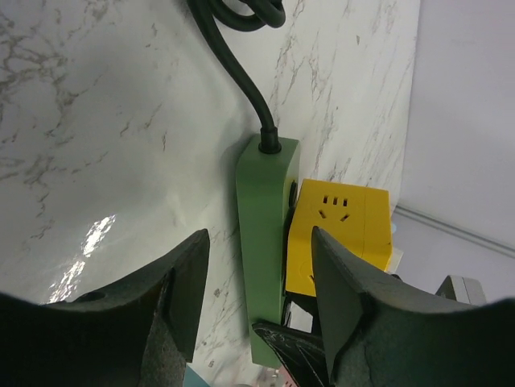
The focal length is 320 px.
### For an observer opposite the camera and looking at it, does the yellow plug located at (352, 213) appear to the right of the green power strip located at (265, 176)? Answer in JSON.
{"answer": "no"}

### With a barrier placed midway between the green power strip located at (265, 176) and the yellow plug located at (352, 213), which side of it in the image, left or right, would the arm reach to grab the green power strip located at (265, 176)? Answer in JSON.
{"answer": "left"}

